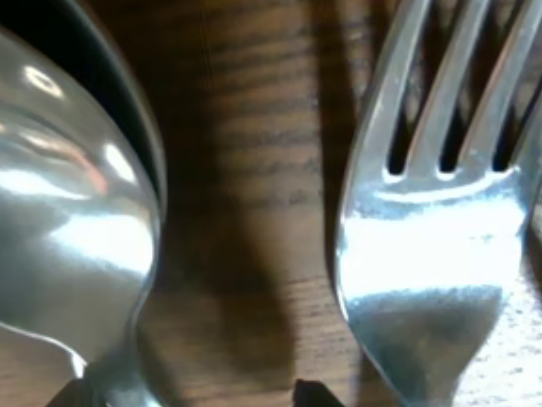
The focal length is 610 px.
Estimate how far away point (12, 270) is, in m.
0.087
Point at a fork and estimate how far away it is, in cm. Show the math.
Pixel: (433, 221)
Edge pixels: (356, 136), (533, 201)
Apparent size = √((533 - 356)² + (201 - 136)²) = 189 px
True size ≈ 2.6 cm
Distance = focal length × true size / apparent size = 610 × 2.6 / 189 = 8.4 cm
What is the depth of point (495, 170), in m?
0.081
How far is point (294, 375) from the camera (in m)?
0.102
